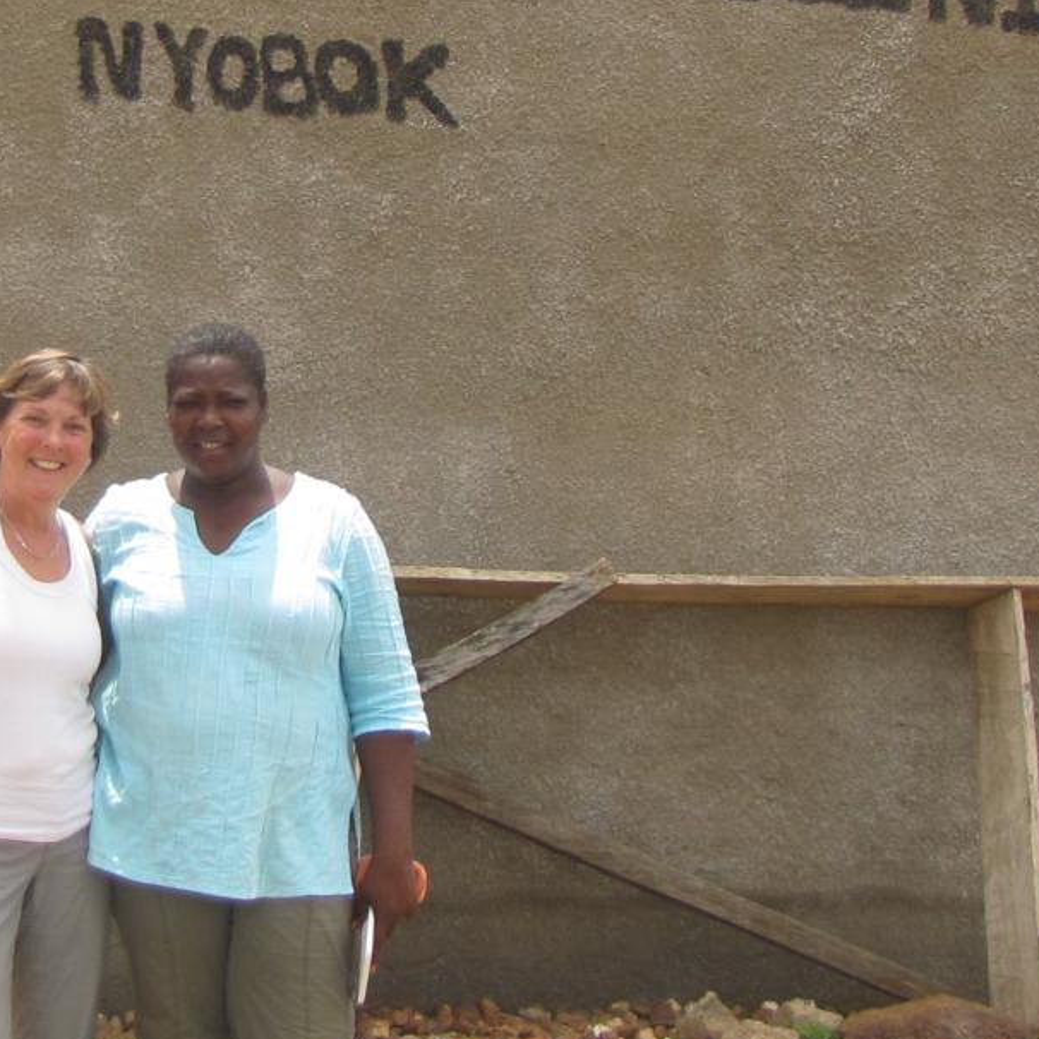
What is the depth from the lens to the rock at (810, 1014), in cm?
558.6
